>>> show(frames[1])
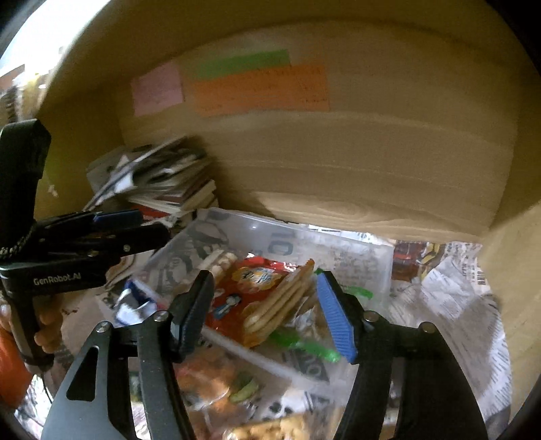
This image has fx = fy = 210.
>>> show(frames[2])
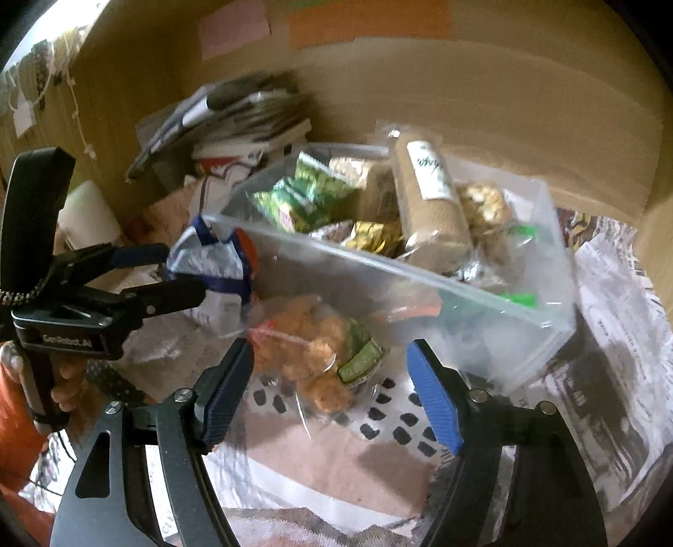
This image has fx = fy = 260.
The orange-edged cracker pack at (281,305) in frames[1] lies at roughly 18 cm from the camera.
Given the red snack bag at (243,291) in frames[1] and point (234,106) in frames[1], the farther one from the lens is point (234,106) in frames[1].
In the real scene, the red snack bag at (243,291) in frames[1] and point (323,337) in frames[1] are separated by 11 cm, point to point.
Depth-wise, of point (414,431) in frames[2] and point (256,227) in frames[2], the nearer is point (414,431) in frames[2].
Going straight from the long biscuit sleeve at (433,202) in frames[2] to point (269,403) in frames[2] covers 16 cm.
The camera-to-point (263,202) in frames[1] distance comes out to 37 cm.
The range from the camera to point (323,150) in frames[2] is 28 cm.
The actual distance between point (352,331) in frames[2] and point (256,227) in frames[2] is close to 9 cm.
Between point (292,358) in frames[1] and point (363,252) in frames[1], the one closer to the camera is point (292,358) in frames[1].
